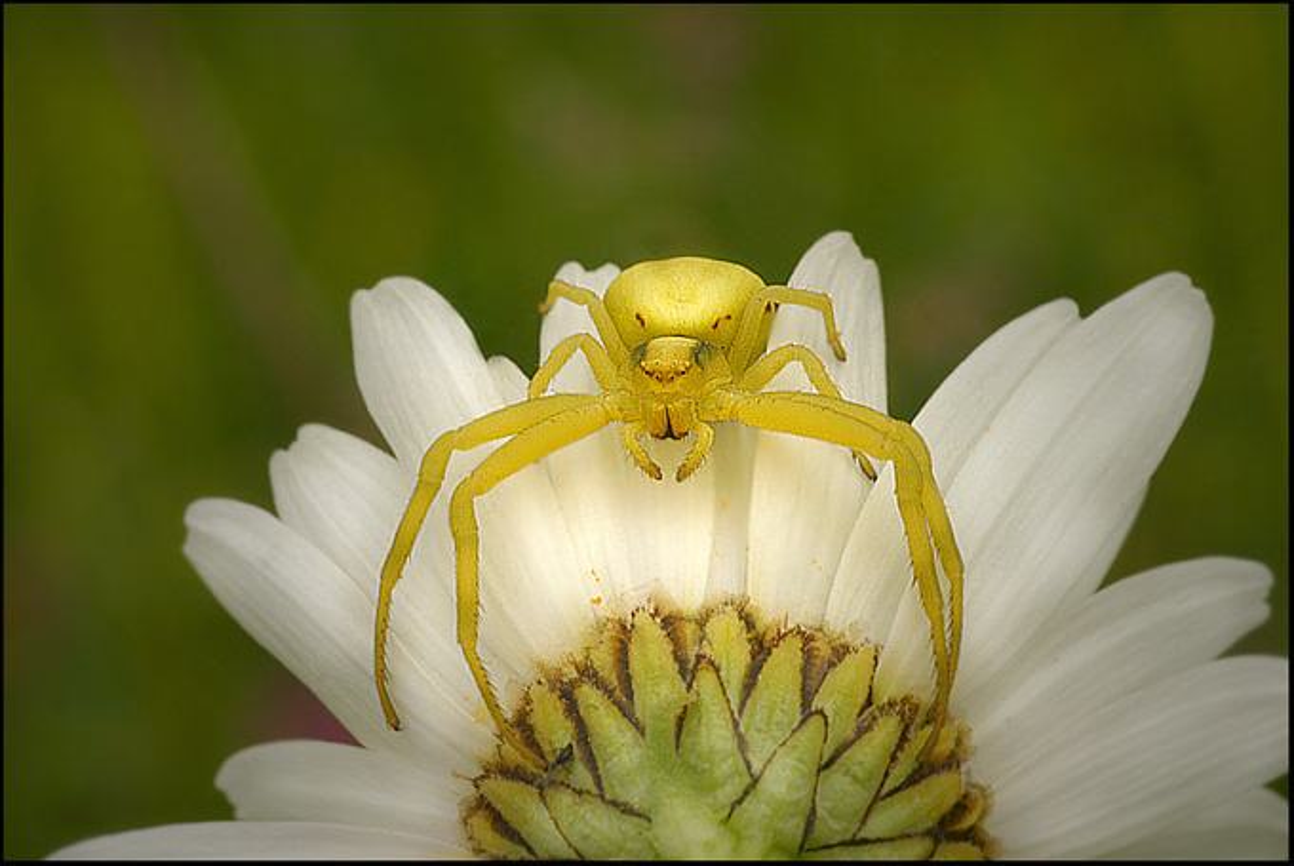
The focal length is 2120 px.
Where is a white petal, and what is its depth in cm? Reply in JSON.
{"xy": [1064, 469], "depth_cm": 6.0}
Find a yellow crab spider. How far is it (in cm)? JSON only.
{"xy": [676, 394], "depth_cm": 7.0}
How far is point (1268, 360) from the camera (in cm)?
8.4
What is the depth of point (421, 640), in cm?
6.3
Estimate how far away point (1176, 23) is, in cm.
9.2
